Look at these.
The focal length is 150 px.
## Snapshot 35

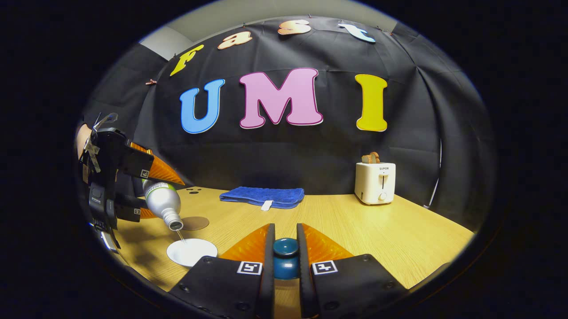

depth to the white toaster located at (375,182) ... 419 millimeters
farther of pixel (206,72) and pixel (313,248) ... pixel (206,72)
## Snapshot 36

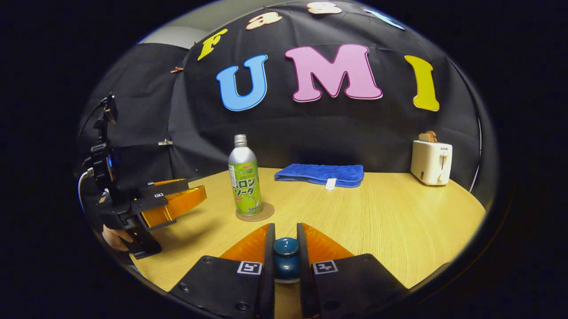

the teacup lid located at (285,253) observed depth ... 89 millimeters
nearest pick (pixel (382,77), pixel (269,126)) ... pixel (382,77)
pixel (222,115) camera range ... 753 millimeters
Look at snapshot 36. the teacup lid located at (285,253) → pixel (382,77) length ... 688 millimeters
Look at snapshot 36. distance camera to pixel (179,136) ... 778 millimeters
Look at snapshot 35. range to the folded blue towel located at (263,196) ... 622 millimeters
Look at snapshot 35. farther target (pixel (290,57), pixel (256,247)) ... pixel (290,57)
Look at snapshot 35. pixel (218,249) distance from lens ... 217 millimeters
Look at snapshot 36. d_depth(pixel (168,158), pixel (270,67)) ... 214 millimeters
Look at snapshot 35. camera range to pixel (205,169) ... 747 millimeters
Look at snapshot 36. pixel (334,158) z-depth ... 647 millimeters
